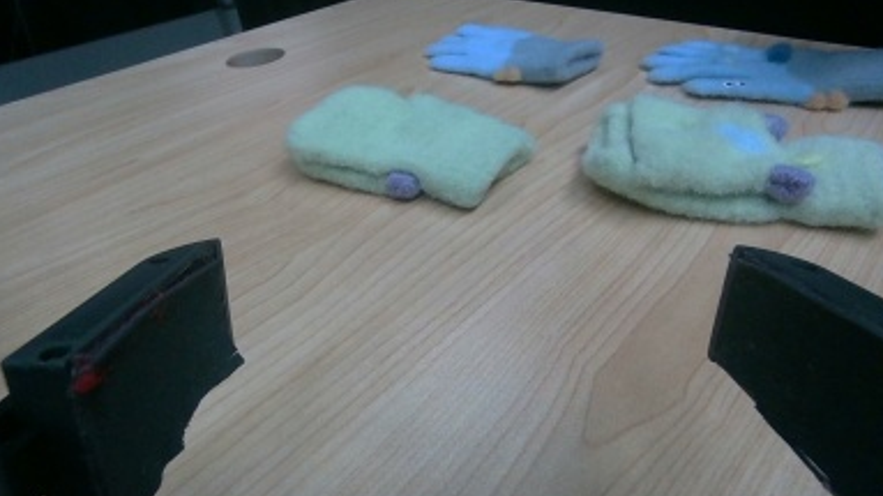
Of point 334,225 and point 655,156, point 334,225 is lower.
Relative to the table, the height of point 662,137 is 25 mm.
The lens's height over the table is 129 mm.
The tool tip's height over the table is 51 mm.
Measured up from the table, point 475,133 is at 19 mm.
